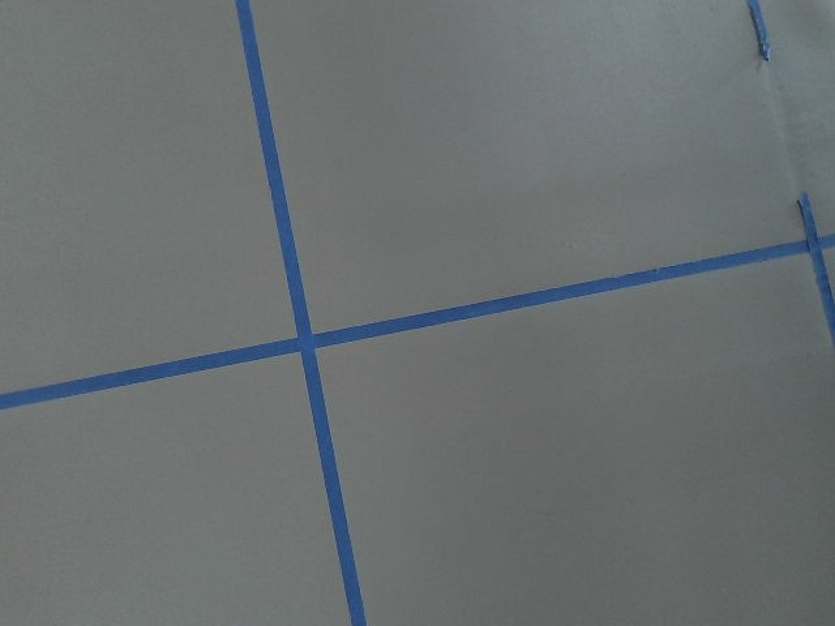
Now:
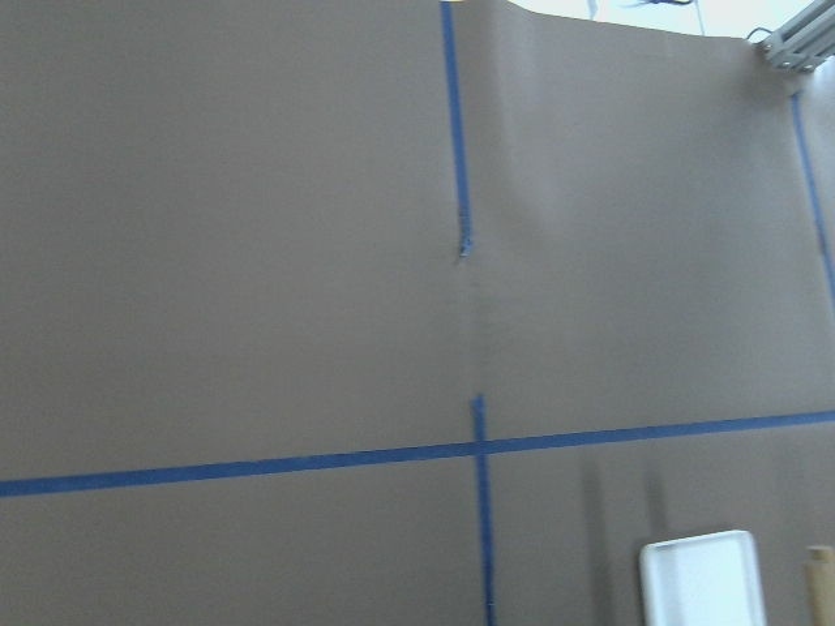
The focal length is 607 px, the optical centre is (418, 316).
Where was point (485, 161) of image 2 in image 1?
out of view
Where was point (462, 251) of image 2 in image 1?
[763, 54]
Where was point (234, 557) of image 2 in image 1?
[615, 363]
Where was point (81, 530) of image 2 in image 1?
[489, 352]
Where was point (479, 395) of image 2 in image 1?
[804, 195]
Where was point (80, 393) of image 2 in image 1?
[459, 239]
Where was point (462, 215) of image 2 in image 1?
[756, 18]
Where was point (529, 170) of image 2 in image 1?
out of view
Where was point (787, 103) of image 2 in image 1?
out of view
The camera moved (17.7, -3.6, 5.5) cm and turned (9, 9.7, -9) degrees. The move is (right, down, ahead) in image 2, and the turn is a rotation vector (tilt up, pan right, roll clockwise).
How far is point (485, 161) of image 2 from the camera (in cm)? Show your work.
Same point in image 1: out of view, so can't triangulate
Depth ≈ 52.6 cm
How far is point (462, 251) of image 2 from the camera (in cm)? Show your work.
Same point in image 1: (763, 54)
Lens distortion: small
Without the rotation = (763, 54) rotated by (-9, -9.7, 9) degrees = (651, 218)
Shift in x = 651 - 462 = 189 px
Pixels from centre = 651 - 418 = 233 px
Depth = (focal length * move right - pixels from centre * move ahead) / shift = (607 * 17.7 - 233 * 5.5) / 189 = (10743.9 - 1281.5) / 189 = 9462.4 / 189 = 50.1 cm
